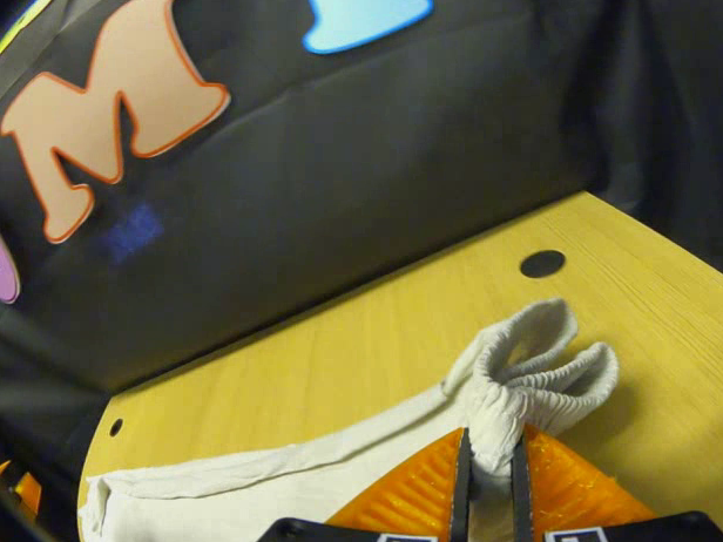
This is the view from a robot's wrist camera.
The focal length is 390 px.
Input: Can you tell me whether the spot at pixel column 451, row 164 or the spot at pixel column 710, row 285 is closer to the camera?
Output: the spot at pixel column 710, row 285
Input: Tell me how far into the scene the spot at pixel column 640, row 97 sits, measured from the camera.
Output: 37.9 cm
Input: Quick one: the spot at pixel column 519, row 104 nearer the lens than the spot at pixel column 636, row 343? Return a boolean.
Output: false
